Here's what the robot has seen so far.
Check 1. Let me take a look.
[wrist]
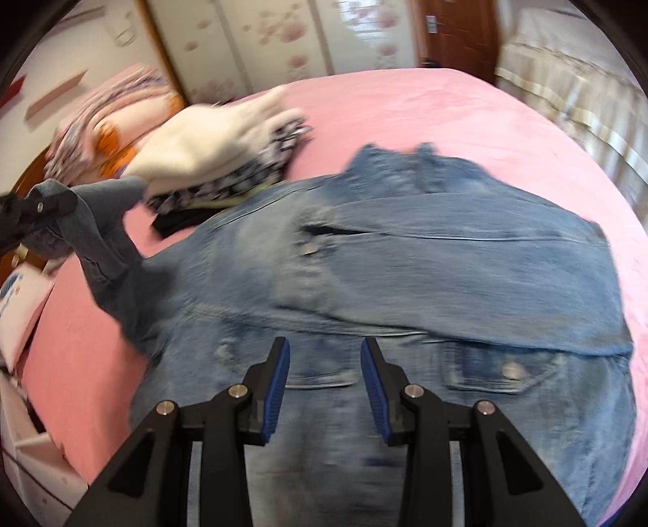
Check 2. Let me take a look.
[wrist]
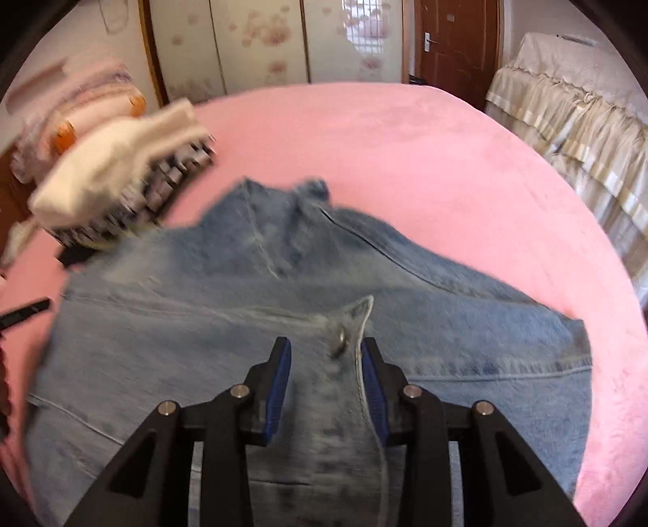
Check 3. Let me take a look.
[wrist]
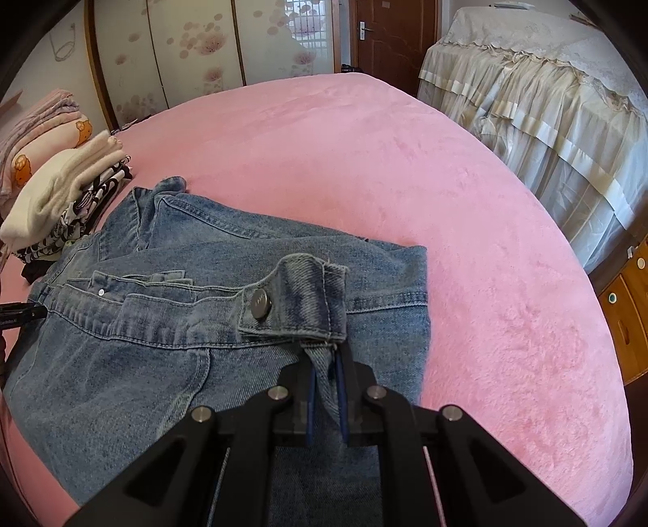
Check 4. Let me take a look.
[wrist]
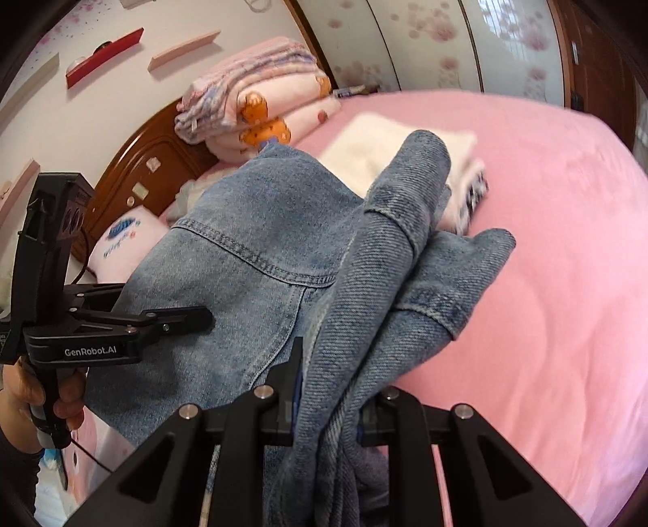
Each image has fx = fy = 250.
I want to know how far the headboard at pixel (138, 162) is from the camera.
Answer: approximately 89.2cm
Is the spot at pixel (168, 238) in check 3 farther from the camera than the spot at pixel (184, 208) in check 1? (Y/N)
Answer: N
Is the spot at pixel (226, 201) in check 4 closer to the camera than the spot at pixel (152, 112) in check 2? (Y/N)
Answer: Y
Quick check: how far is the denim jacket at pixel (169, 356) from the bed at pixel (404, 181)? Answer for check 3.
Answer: approximately 28.5cm
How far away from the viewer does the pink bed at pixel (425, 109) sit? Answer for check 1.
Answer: approximately 48.1cm
